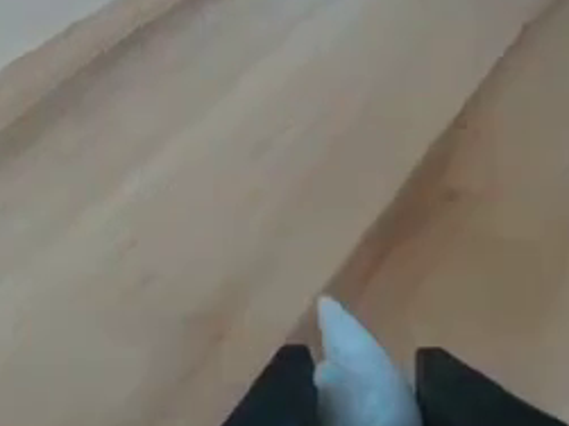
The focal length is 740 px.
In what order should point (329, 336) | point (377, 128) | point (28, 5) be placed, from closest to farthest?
point (329, 336) → point (377, 128) → point (28, 5)

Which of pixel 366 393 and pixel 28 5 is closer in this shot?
pixel 366 393

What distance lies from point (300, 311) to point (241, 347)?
13 mm

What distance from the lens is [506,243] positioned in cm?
14.6

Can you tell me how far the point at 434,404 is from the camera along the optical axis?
0.09m

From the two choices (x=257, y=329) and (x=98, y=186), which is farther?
(x=98, y=186)

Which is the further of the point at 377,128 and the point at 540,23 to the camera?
the point at 540,23

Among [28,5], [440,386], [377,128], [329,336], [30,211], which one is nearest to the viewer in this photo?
[440,386]

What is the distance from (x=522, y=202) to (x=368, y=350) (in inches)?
2.43

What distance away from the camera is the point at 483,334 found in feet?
0.43

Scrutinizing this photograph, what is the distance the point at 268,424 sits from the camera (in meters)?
0.08

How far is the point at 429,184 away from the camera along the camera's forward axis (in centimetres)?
15.6

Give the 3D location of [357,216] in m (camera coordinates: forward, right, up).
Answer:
(0.148, 0.015, -0.001)

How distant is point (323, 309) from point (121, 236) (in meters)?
0.04

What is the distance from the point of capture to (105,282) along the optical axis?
5.22 inches

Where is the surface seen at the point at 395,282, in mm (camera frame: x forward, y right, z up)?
(137, 21, -13)

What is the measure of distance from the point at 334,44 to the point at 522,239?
0.240 feet

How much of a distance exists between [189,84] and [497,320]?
0.291 ft

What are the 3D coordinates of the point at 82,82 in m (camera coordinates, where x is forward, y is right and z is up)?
(0.171, -0.045, 0.029)

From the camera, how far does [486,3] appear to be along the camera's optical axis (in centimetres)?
20.9

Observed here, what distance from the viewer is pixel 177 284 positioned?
133 mm

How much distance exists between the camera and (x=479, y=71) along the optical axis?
0.19m
